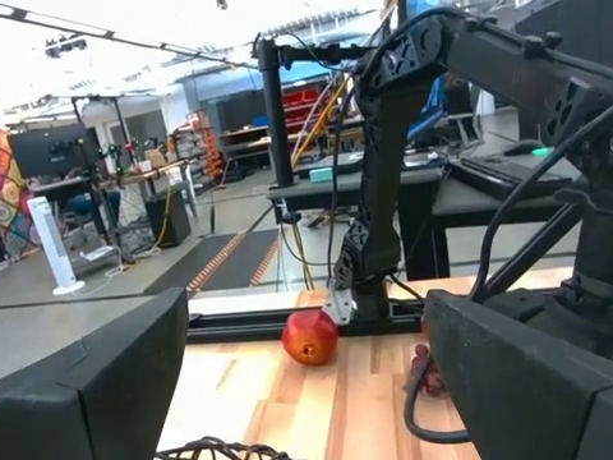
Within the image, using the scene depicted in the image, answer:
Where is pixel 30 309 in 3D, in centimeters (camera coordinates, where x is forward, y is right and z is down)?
(346.8, -247.2, 71.4)

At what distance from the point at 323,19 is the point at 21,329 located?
14.099ft

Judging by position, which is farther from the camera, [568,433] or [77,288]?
[77,288]

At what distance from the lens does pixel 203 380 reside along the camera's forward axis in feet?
1.956

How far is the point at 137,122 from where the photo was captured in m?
5.062

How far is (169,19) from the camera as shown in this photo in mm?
4513

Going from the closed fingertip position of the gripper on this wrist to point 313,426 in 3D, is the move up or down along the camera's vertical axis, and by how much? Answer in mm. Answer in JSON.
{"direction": "down", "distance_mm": 206}

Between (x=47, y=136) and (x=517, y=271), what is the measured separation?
4326mm

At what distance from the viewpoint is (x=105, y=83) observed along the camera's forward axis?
4.890 metres

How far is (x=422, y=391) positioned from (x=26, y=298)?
169.82 inches

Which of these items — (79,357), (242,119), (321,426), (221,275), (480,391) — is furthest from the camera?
(242,119)

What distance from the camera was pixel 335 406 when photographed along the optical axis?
502mm

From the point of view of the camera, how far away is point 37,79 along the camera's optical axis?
183.70 inches

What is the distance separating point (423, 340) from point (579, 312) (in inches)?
11.97

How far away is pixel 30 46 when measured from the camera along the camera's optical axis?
178.27 inches

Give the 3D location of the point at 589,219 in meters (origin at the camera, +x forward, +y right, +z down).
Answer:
(0.307, 0.198, -0.008)

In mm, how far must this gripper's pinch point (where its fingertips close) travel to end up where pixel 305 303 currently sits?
671

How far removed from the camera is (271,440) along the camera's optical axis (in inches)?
18.29

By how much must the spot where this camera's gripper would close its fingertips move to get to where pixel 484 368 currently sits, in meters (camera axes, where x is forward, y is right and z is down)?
(-0.025, 0.035, 0.007)

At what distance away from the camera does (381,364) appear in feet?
1.858

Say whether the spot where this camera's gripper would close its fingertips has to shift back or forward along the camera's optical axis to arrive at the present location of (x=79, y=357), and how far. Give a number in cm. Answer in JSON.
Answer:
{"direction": "back", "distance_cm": 4.6}

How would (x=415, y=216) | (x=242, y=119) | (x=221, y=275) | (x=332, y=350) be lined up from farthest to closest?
(x=242, y=119) → (x=221, y=275) → (x=415, y=216) → (x=332, y=350)

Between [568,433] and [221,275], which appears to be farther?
[221,275]

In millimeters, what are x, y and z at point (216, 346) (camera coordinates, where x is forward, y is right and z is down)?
(678, -151, 195)

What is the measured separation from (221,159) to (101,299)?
2.571m

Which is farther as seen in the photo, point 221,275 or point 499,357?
point 221,275

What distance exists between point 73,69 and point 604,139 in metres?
5.712
